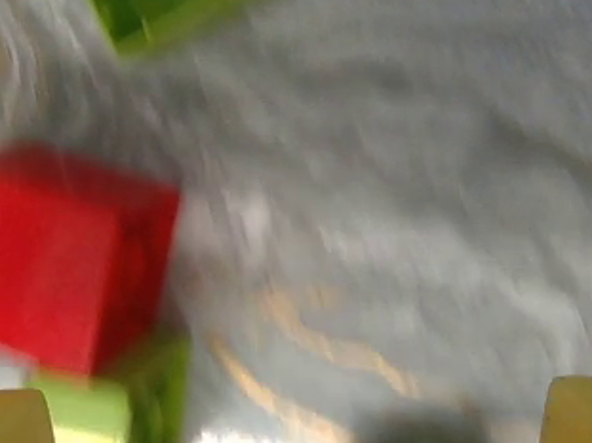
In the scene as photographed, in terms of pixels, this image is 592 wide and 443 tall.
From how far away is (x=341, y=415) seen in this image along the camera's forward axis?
0.518ft

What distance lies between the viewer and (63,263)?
129 mm

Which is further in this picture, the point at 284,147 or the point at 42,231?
the point at 284,147

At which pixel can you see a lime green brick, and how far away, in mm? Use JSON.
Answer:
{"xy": [118, 442], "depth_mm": 133}

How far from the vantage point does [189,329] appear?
16.1cm

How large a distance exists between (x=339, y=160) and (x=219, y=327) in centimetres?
4.4

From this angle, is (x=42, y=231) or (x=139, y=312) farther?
(x=139, y=312)

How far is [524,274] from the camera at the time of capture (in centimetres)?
14.5

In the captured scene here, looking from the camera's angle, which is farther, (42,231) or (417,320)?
(417,320)

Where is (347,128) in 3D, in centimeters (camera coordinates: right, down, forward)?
(1.0, -1.9, 14.7)

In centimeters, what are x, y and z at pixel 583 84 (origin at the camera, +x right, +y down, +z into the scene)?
(5.3, -2.6, 13.7)

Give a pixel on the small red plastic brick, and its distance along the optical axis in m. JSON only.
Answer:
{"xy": [40, 255], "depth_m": 0.130}

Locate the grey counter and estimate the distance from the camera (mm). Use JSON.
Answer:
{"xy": [591, 120], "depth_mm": 138}

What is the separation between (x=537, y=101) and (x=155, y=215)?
76 mm

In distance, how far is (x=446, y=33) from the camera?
14.0 centimetres

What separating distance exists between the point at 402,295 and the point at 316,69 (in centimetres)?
4.8

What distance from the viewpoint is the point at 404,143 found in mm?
145

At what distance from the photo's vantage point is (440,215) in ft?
0.48

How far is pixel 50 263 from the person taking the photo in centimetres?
13.0
